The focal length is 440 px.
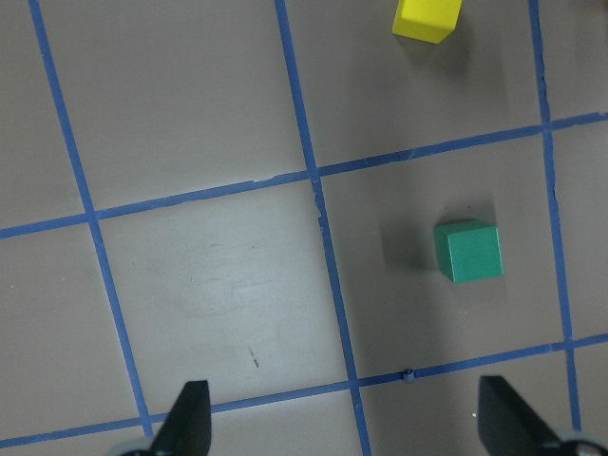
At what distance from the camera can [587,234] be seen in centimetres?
46.3

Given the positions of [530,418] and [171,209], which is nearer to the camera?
[530,418]

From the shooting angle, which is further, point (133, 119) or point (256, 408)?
point (256, 408)

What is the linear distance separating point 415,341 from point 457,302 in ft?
0.204

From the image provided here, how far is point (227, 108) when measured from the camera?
444 mm

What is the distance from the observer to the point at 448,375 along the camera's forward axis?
19.26 inches

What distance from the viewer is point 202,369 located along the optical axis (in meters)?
0.490

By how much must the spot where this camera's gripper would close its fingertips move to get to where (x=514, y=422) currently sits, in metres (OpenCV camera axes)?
(0.044, -0.005, -0.041)

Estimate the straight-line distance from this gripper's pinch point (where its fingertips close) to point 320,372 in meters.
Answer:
0.345

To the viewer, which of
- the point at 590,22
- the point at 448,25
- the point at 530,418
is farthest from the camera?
the point at 590,22

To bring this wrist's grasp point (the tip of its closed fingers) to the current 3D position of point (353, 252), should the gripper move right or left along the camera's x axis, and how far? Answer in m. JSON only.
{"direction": "right", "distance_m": 0.037}

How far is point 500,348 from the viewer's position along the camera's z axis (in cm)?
48.3

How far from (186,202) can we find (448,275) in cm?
27.8

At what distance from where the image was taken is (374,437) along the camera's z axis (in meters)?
0.502

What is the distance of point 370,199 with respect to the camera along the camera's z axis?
0.458 metres

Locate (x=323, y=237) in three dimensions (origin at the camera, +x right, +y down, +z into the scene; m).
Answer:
(0.016, 0.010, 0.465)

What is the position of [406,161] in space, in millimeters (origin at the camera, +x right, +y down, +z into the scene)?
(101, -68, 452)

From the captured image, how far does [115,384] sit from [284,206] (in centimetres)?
27.8

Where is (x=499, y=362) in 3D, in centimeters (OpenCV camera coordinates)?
(21.1, 15.0, 48.6)

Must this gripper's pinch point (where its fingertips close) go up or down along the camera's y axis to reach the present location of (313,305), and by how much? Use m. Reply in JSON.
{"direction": "down", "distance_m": 0.026}

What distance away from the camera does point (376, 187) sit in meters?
0.456

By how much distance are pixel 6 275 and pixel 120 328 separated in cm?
13.4

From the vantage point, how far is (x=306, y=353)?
48.6 centimetres

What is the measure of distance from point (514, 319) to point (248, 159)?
334 mm

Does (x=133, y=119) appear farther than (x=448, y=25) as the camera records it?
Yes

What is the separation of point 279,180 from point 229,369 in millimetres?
217

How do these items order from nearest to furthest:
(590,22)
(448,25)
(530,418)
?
(530,418) < (448,25) < (590,22)
